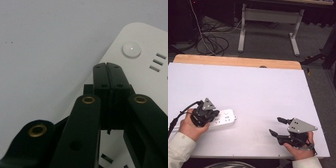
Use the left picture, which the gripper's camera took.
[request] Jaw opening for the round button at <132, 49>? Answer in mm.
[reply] 15 mm
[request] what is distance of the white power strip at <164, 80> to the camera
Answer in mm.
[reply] 113 mm
